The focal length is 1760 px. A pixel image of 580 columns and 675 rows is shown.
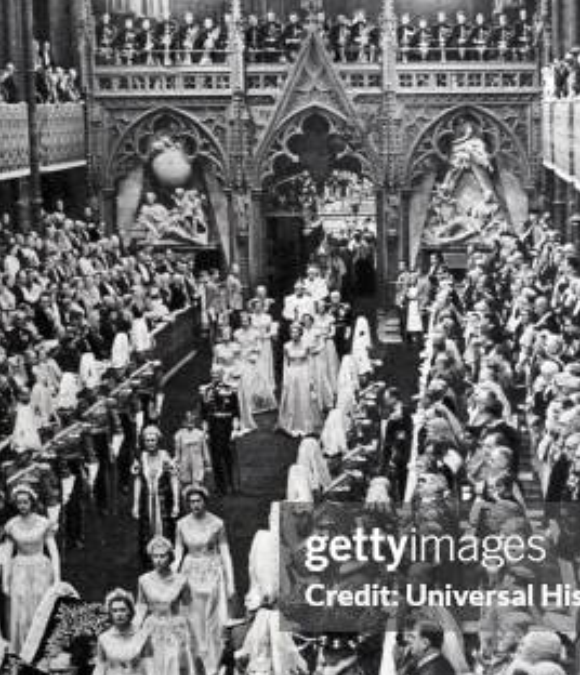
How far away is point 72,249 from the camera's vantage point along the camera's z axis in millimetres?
32246

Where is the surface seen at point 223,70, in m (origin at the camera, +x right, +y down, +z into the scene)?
(-1.47, -5.95, 39.23)

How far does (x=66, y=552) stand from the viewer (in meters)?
18.4

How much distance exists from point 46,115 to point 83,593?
20536mm

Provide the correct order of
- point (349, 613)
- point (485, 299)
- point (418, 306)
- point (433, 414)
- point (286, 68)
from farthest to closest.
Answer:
point (286, 68), point (418, 306), point (485, 299), point (433, 414), point (349, 613)

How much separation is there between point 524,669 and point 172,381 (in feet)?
70.1

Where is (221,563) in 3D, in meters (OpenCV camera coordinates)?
(-0.56, 1.85, 14.40)

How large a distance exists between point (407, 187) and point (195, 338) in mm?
6805

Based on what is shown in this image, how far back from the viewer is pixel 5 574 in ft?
46.4

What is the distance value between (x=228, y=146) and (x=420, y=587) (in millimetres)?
29063

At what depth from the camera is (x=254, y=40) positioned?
39838 mm

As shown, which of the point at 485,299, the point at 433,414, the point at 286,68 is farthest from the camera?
the point at 286,68

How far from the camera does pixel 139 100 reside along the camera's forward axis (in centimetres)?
3956

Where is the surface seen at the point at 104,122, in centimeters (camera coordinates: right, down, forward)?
(-417, -485, 3960)

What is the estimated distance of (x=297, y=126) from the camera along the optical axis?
3922 cm

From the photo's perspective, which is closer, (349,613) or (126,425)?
(349,613)

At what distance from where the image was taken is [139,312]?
29130mm

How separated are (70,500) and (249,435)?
7602 millimetres

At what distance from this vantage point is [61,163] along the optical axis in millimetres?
37209

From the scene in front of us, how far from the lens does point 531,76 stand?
38863 mm

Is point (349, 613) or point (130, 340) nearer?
point (349, 613)

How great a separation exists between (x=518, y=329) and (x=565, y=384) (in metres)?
7.24

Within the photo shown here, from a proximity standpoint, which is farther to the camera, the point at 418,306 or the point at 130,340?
the point at 418,306
